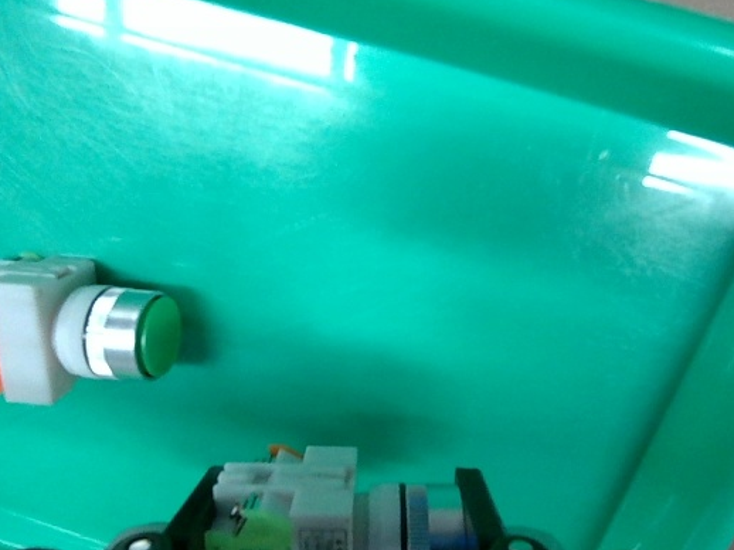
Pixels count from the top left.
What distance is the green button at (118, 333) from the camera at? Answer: 15.5 cm
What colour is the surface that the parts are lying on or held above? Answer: Bright teal green
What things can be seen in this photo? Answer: Two push-button switches, one of them between dark gripper fingers, and a shiny tray or bin.
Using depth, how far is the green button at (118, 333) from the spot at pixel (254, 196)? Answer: 5.5 cm
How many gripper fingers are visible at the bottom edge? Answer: Two
